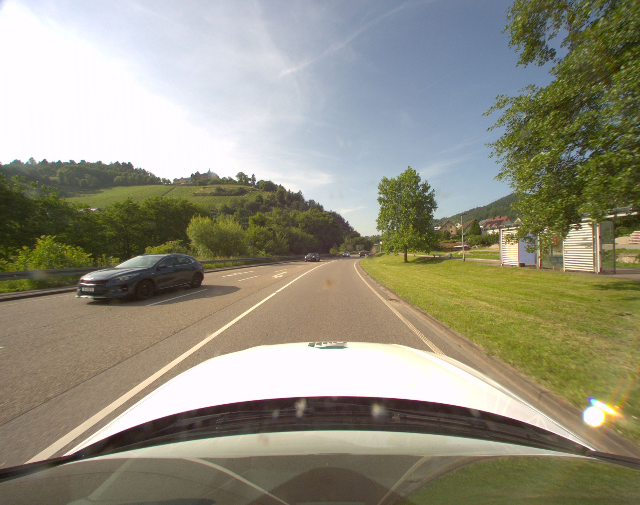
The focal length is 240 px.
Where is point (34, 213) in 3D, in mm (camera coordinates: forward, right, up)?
(24120, -29175, 3774)

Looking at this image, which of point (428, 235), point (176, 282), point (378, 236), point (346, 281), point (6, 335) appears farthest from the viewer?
point (378, 236)

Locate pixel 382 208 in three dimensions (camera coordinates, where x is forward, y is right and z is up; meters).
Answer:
(31.03, 7.54, 5.50)

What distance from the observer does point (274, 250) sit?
123ft

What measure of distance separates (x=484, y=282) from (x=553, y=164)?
7.72m

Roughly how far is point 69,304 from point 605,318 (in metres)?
13.7

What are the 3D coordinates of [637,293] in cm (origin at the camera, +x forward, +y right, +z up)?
(734, 958, -129)

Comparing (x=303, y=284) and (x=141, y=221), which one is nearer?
(x=303, y=284)

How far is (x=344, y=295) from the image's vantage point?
27.1ft

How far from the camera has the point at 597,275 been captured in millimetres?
10373

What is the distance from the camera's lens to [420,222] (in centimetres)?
2877

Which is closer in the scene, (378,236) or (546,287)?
(546,287)

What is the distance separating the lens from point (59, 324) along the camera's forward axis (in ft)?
16.6

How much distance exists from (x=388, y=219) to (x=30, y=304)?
3206 centimetres

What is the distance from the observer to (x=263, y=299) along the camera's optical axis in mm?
7663

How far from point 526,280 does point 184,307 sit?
14.2 meters

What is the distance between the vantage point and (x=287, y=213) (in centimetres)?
6194

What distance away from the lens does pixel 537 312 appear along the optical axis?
5763mm

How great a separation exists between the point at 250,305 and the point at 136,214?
58.5 metres

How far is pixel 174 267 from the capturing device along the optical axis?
9.24 meters

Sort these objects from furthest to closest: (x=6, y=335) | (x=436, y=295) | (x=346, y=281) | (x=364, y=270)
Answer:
(x=364, y=270), (x=346, y=281), (x=436, y=295), (x=6, y=335)

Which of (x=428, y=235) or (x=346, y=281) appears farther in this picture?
(x=428, y=235)

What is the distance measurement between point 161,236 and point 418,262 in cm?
5435
